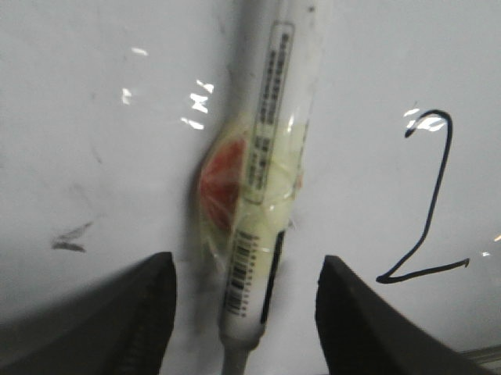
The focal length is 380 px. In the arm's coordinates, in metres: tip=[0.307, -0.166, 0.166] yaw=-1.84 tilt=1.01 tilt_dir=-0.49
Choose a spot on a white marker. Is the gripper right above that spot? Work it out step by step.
White marker: at (287, 70)
Where the gripper would land: (249, 281)
Offset right in the image ≈ -0.010 m, after correcting for the viewing angle (in raw pixels, the point is right of the landing spot)
Offset up in the image ≈ 0.037 m
Image right, in the arm's axes = (cos(yaw), sin(yaw)) = (cos(-1.84), sin(-1.84)) = (-0.266, -0.964)
Image up, in the arm's axes = (-sin(yaw), cos(yaw)) = (0.964, -0.266)
Move = offset right × image right + offset up × image up = -0.010 × (-0.266, -0.964) + 0.037 × (0.964, -0.266) = (0.038, 0.000) m
Target = tip + move = (0.307, -0.166) + (0.038, 0.000) = (0.345, -0.166) m
Distance to move = √(0.038² + 0.000²) = 0.038 m
Lined up (within 0.02 m)? 0.038 ≥ 0.02, so no
